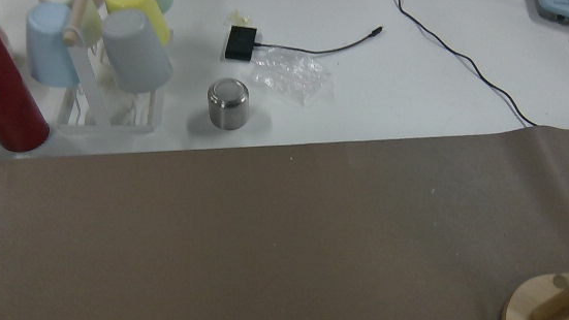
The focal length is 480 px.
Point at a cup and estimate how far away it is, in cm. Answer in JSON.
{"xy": [138, 58], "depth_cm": 56.3}
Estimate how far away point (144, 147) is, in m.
0.64
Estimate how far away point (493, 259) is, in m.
0.49
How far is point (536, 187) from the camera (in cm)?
54.8
